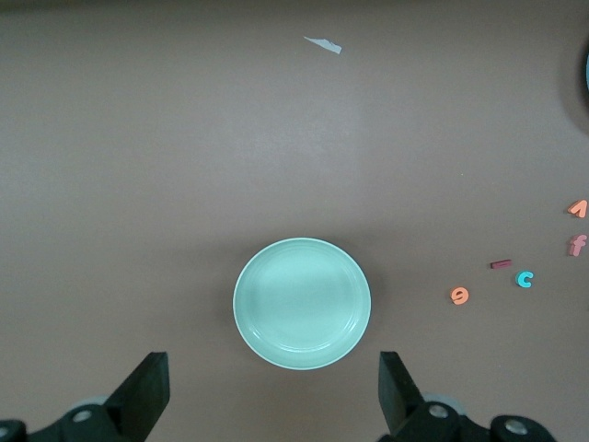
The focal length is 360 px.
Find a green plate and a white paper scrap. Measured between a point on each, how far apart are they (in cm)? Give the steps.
Green plate: pixel (301, 296), depth ≈ 53.0 cm
White paper scrap: pixel (322, 41), depth ≈ 49.0 cm
Gap across the image ≈ 36.1 cm
Depth gap = 53.0 - 49.0 = 4.0 cm
Distance = sqrt(gap across the image^2 + depth gap^2) = sqrt(36.1^2 + 4.0^2) = 36.3 cm
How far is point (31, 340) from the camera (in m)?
0.541
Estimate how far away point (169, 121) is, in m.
0.502
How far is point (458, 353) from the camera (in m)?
0.547
